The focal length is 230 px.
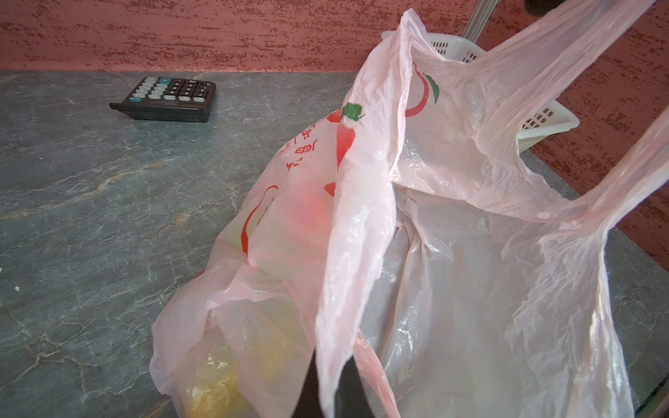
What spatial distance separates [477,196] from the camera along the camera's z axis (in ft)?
0.726

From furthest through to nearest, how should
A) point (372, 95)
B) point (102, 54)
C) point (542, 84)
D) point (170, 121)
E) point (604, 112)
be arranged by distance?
point (604, 112) → point (102, 54) → point (170, 121) → point (542, 84) → point (372, 95)

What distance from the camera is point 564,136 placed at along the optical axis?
21.22 inches

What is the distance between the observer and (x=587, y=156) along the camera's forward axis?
0.510 metres

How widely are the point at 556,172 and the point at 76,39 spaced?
1012 millimetres

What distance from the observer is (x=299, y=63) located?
0.575 metres

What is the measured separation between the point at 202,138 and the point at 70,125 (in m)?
0.180

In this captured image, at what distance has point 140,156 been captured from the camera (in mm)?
336

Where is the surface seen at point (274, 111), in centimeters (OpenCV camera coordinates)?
(-11.3, -17.3, 45.7)

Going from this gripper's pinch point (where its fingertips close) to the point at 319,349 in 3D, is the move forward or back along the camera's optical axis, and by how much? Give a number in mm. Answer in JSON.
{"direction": "back", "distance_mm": 22}

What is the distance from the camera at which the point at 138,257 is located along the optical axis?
25.8cm

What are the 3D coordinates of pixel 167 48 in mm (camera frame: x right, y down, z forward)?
(-325, -293, 464)

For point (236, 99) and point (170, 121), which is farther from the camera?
point (236, 99)

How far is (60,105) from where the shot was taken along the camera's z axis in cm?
36.4

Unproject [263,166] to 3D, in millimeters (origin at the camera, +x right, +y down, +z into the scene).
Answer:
(-107, -59, 368)

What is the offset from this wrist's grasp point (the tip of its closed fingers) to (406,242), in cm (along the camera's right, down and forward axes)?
(10.0, -0.7, 22.0)

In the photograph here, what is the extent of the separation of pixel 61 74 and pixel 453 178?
0.639m

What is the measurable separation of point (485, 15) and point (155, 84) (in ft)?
2.674

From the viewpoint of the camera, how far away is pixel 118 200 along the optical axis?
29.2cm

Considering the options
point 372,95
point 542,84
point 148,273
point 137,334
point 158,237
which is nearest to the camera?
point 372,95

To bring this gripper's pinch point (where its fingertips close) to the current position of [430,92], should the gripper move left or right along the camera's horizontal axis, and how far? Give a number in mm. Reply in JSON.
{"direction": "right", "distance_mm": 79}

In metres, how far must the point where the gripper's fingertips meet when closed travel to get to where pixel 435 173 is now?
0.189

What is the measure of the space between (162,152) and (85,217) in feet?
0.395

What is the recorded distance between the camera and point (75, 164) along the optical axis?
30.9 cm

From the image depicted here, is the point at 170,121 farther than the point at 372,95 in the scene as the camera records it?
Yes

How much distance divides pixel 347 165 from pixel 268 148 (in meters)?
0.329

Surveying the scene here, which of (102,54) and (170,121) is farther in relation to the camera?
(102,54)
